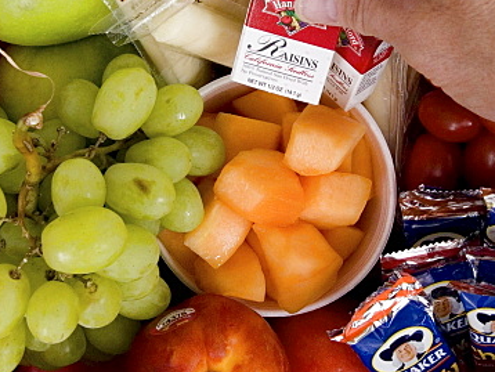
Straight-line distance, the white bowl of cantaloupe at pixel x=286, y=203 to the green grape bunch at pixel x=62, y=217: 9.8 centimeters.
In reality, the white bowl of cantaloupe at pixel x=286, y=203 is 9.1 centimeters wide.
